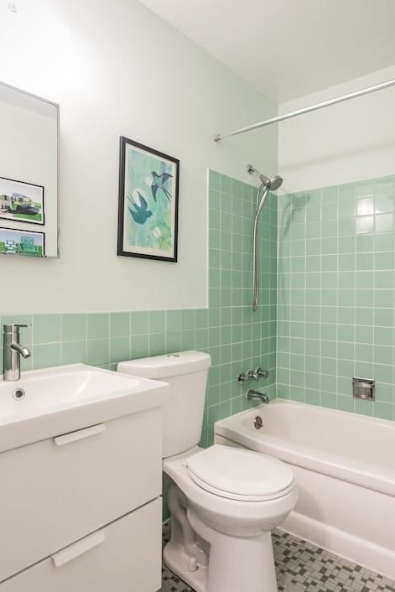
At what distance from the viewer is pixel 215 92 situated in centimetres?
216

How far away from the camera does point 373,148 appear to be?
7.46 feet

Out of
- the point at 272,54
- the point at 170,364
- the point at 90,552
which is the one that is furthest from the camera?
the point at 272,54

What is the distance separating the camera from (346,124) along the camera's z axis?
2.38m

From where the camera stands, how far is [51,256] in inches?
55.9

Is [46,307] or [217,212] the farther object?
[217,212]

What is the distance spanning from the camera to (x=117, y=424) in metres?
1.08

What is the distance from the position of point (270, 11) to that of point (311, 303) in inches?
63.0

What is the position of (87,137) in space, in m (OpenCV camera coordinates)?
(-0.43, -0.62, 1.55)

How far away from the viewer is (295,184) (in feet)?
8.54

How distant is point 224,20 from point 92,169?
103 cm

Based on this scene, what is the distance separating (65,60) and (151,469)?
147 cm

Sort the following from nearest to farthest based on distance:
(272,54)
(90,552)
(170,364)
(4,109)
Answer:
(90,552) → (4,109) → (170,364) → (272,54)

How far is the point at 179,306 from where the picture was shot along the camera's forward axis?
1.97 meters

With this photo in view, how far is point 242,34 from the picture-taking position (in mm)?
1965

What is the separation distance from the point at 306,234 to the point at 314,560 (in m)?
1.79

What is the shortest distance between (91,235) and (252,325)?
4.02 feet

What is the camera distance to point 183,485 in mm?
1490

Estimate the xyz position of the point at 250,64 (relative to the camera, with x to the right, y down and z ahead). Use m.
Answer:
(0.30, -1.31, 2.21)

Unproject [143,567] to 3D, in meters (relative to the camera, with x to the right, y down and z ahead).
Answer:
(-0.16, 0.82, 1.18)

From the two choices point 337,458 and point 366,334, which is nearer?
point 337,458

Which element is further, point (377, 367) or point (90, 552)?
point (377, 367)

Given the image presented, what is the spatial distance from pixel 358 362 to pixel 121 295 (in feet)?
4.92
